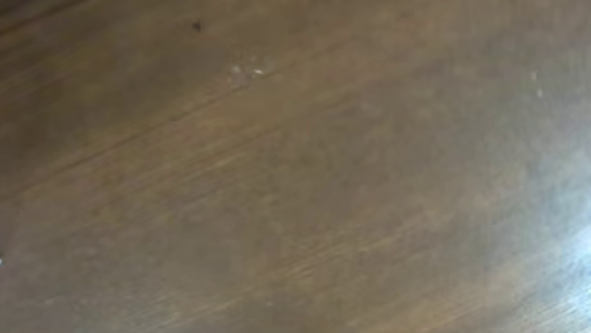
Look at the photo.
### The point at (202, 220) is how far from the camera (cm)? Roughly is fine.
31

### How far is the point at (412, 157) from me, looking through this camera (cm)? Roughly is fine.
29

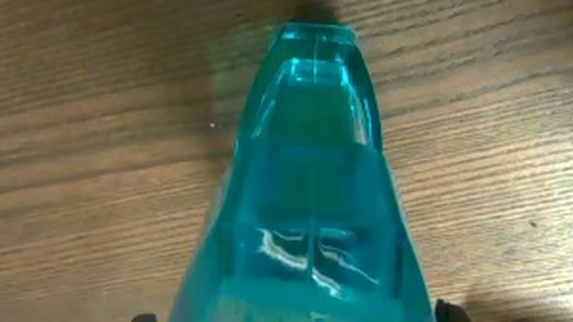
### The point at (134, 100) is how far from the camera (cm)? Roughly is fine.
20

### How far is the point at (27, 202) from me, looking through this camera (cm)? Roughly is fine.
22

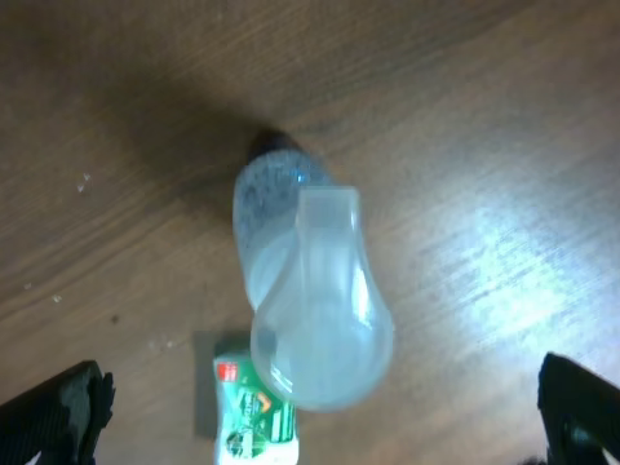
### The point at (596, 97) is how far from the camera (cm)? Roughly is fine.
26

### How far is the point at (612, 78) from me, looking through this camera (cm)? Roughly is fine.
26

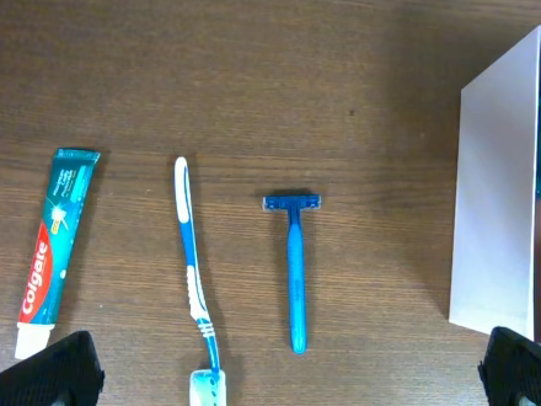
### The point at (225, 225) is how far from the camera (cm)? Roughly is fine.
30

### How far is the point at (268, 80) from me, looking through this camera (cm)? Roughly is fine.
32

